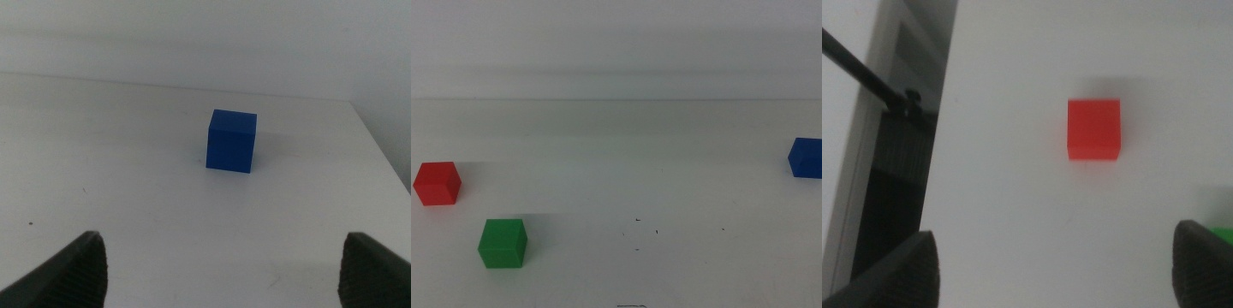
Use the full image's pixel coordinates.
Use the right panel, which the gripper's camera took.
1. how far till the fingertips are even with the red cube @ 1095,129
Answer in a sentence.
The forward distance from the fingertips along the tool axis to the red cube @ 1095,129 is 23.8 cm.
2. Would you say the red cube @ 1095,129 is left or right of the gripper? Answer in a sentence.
Compared with the jaws, the red cube @ 1095,129 is off to the right.
